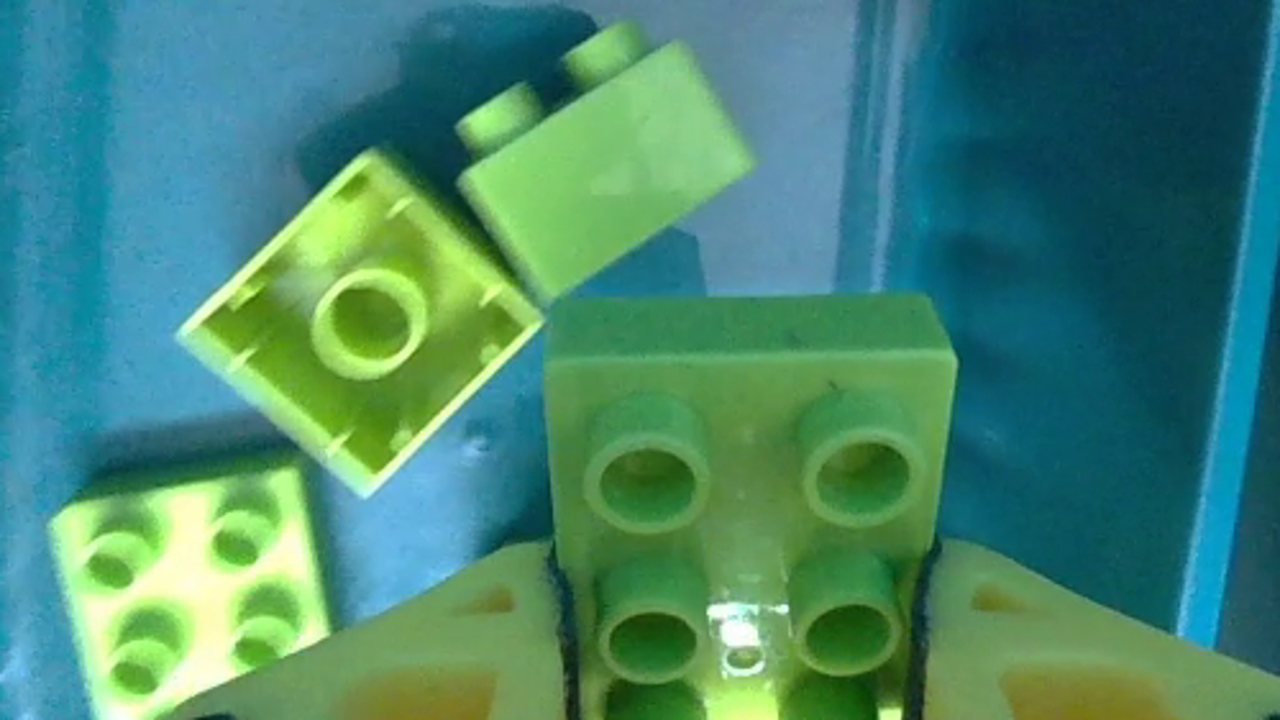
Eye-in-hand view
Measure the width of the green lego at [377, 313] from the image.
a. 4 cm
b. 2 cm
a
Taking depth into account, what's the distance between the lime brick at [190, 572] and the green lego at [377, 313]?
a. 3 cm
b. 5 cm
b
